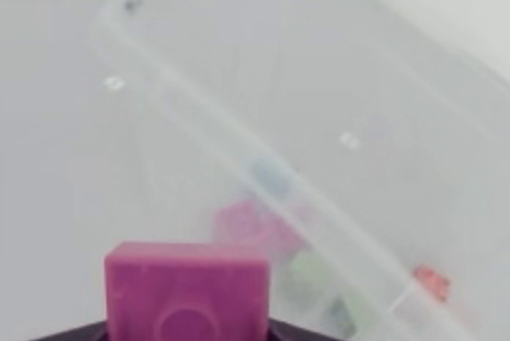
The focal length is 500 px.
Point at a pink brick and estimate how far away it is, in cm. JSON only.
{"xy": [185, 289], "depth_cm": 9.2}
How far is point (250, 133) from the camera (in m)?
0.206
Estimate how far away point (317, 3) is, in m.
0.337
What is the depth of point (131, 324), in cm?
9.3
